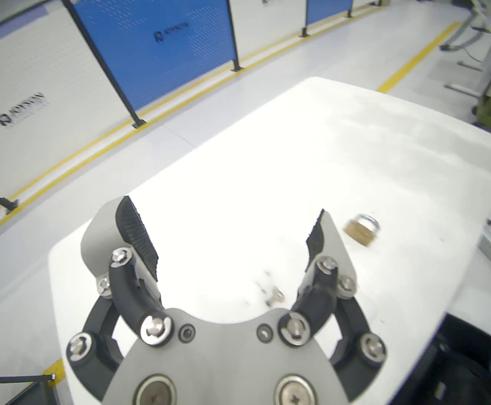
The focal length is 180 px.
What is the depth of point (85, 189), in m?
1.48
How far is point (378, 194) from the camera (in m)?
0.34
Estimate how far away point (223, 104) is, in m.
1.84
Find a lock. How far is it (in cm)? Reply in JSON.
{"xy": [355, 229], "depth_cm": 29.3}
